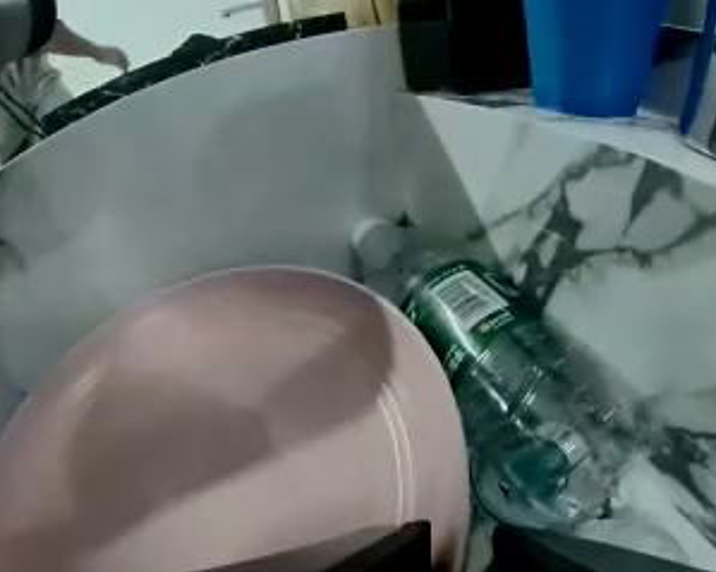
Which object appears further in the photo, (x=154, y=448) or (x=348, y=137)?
(x=348, y=137)

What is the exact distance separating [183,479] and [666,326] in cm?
22.3

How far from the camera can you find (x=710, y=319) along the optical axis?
0.239 ft

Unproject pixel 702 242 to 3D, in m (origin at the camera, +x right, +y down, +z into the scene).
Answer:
(0.092, -0.016, 0.071)

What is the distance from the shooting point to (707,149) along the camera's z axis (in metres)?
0.08

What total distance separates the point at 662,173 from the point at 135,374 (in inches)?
9.95

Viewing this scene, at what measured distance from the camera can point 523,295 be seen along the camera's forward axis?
0.16 metres

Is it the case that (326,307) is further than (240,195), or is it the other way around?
(240,195)

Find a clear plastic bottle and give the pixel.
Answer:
(508, 393)

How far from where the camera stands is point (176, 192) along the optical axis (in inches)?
8.66

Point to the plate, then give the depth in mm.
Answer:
(209, 453), 172 mm

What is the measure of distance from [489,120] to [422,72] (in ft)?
0.27

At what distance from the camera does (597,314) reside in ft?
0.40

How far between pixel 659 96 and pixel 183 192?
10.21 inches

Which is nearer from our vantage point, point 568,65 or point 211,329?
point 568,65

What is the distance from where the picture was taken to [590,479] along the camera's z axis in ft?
0.37

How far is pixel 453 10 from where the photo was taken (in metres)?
0.16

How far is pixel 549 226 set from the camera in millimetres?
134

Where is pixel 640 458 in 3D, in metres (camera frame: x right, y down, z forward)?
(0.115, 0.070, 0.108)
